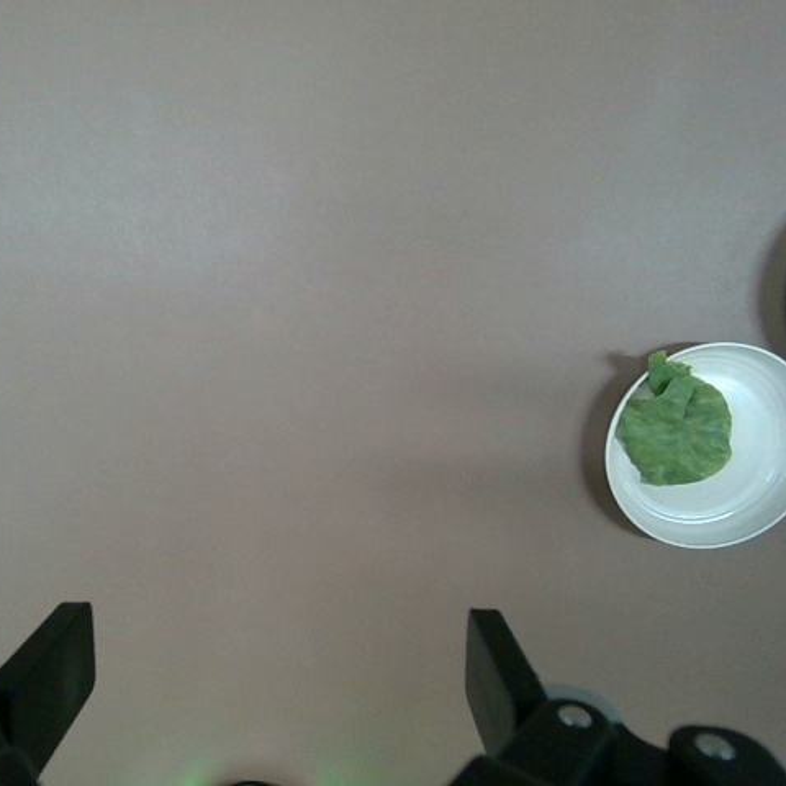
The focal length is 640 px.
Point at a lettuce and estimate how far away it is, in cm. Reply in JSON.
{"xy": [677, 429], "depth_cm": 59.4}
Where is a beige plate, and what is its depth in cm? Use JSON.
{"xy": [775, 459], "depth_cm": 60.1}
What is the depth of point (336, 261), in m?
0.590
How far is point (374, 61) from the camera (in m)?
0.557
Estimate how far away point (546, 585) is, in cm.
64.3
